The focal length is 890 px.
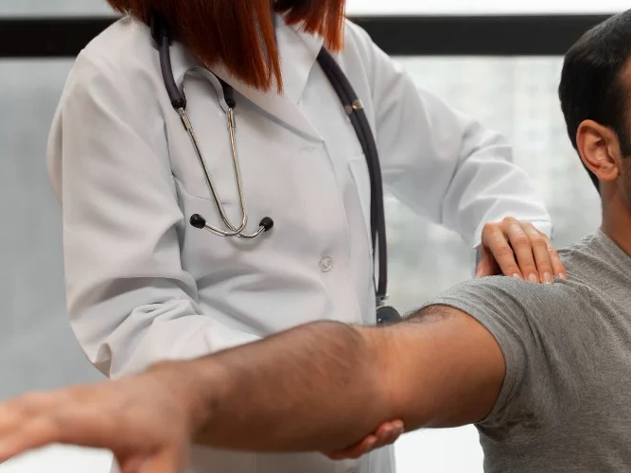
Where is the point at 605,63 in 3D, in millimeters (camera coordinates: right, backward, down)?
(379, -1146, -226)

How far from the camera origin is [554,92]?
89.5 inches

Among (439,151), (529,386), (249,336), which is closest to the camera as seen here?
(529,386)

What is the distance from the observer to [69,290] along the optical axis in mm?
1132

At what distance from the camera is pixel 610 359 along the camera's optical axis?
39.5 inches

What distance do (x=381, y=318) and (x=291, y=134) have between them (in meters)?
0.29

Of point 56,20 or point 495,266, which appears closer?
point 495,266

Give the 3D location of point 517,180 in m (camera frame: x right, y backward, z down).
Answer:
(0.34, -1.48, -0.09)

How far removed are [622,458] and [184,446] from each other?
568 mm

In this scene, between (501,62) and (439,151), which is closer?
(439,151)

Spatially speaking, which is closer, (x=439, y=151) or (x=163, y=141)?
(x=163, y=141)

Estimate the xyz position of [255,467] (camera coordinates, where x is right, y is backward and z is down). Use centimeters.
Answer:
(-7, -111, 29)

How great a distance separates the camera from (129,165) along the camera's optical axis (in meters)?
1.09

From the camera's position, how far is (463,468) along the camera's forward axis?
167 cm

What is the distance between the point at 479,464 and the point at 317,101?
786 mm

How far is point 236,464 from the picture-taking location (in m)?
1.12

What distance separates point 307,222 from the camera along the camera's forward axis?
1199mm

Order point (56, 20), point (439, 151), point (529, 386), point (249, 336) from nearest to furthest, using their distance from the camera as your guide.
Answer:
point (529, 386) < point (249, 336) < point (439, 151) < point (56, 20)

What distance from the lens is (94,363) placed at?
1129mm

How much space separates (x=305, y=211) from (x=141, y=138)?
23 cm

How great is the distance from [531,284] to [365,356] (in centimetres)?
29

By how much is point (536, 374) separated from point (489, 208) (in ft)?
1.85

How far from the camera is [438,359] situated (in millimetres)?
839
